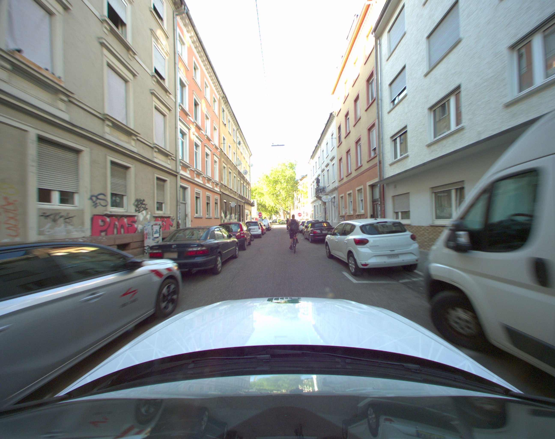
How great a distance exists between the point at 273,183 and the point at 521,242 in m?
67.0

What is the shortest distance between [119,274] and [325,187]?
25.7 m

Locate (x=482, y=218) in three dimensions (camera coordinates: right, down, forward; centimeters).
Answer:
(205, 1, 212)

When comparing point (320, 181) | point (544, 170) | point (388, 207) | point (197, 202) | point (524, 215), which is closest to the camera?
point (544, 170)

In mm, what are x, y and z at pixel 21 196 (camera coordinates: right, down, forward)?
(-6174, -507, 4923)

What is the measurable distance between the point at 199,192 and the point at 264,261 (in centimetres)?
1036

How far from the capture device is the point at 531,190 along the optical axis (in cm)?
161

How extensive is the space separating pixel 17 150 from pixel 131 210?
12.6 ft

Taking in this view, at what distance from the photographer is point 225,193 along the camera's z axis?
74.0ft

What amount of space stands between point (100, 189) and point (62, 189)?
1.04 metres

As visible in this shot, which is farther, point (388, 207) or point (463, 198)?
point (388, 207)

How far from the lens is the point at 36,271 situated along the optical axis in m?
2.04

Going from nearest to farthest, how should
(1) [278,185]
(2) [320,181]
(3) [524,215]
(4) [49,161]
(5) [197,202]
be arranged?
(3) [524,215]
(4) [49,161]
(5) [197,202]
(2) [320,181]
(1) [278,185]

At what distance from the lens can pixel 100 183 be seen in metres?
7.05

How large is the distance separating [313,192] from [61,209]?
33624 millimetres

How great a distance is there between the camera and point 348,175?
1730 cm

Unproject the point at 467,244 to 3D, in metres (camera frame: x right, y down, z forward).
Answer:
(2.08, 0.29, 2.32)

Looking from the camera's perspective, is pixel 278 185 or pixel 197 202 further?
pixel 278 185

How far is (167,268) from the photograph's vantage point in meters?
3.54

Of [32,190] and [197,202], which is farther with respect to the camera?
[197,202]

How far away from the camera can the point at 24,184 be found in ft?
16.4

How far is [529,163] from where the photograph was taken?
166cm

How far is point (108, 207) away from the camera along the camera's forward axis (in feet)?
24.1
